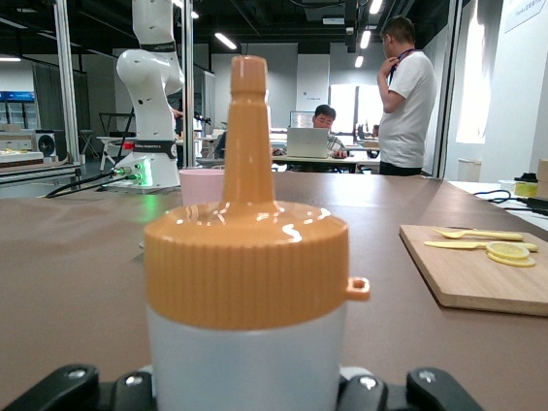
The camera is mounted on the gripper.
### The point at (475, 244) or the point at (71, 356): which one is farther away from the camera?
the point at (475, 244)

### Now find how far the point at (475, 244) is from the point at (167, 189). I need it in centimetres.
87.6 cm

### Taking depth into account, what's the distance between the point at (222, 348) and the point at (364, 351)? I need it in centimetres.
27.7 cm

### the point at (160, 123) further from lens than the point at (222, 348)
Write 1 for yes and 0 for no.
1

### Does the point at (258, 177) lie farther from the camera than the point at (364, 351)? Write 1 for yes and 0 for no.
0

### Give the depth of the point at (167, 189) relative to the camera. I need it in centimetres.
115.9 cm

### How far is the point at (71, 356) from the point at (258, 177)? I need it in centimetres.
29.8 cm

